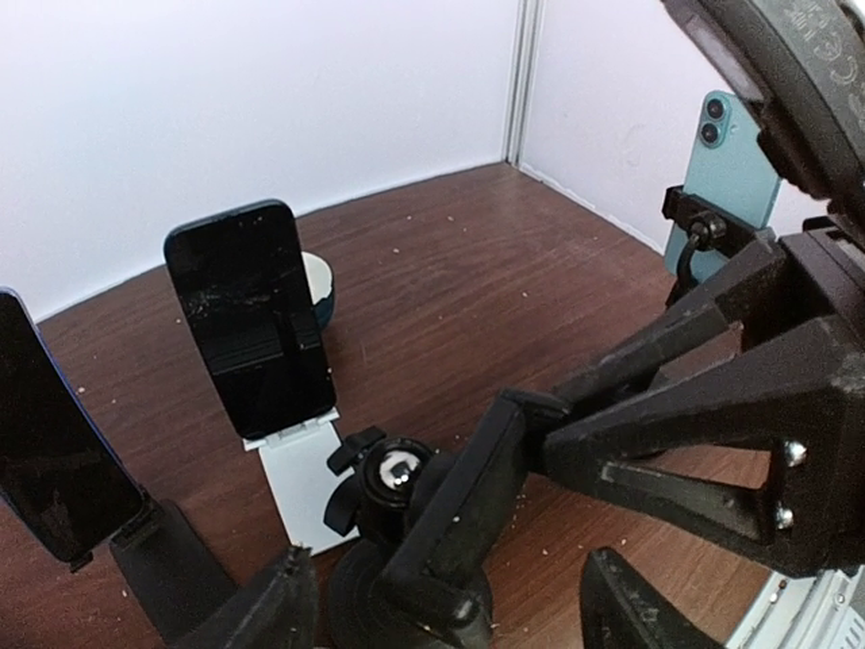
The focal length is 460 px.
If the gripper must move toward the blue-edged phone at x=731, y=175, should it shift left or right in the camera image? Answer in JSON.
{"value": "right"}
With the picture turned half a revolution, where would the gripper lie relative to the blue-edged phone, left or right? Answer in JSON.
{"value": "right"}
